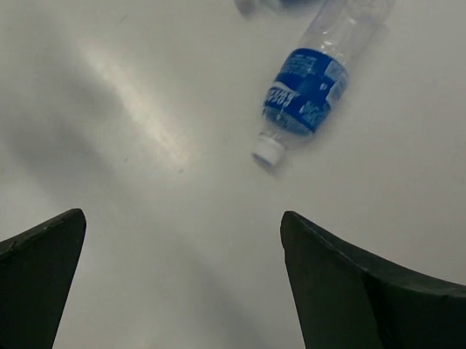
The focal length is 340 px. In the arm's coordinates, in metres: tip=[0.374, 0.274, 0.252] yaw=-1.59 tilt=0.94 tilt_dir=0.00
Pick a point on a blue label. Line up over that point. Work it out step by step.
Blue label: pixel (311, 81)
Going straight down, the gripper lands at: (195, 207)
Error right in the image ≈ 0.112 m
Error up in the image ≈ 0.120 m
Image right, in the arm's axes = (cos(yaw), sin(yaw)) = (cos(-1.59), sin(-1.59)) = (-0.019, -1.000)
Image up, in the arm's axes = (-sin(yaw), cos(yaw)) = (1.000, -0.019)
Move = error right · image right + error up · image up = 0.112 · (-0.019, -1.000) + 0.120 · (1.000, -0.019) = (0.118, -0.114) m
Target = tip + move = (0.374, 0.274) + (0.118, -0.114) = (0.492, 0.160) m
Length of the move = √(0.118² + (-0.114)²) = 0.164 m
Lined up before moving (within 0.02 m)? 0.164 ≥ 0.02, so no
